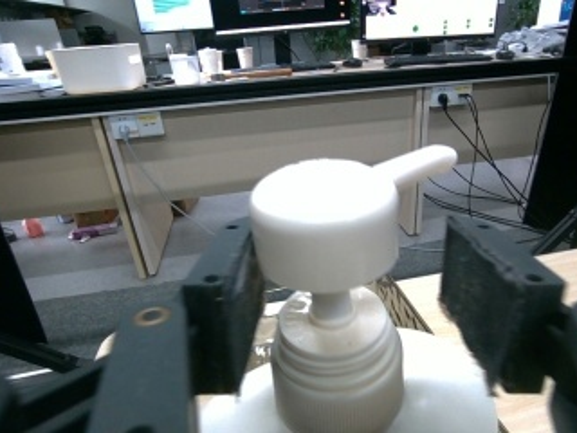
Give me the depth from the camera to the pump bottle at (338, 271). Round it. 8cm.
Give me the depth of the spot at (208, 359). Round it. 8cm.
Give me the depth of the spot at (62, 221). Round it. 243cm.
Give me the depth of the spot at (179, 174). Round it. 161cm.
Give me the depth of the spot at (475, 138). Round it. 159cm.
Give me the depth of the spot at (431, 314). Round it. 40cm.
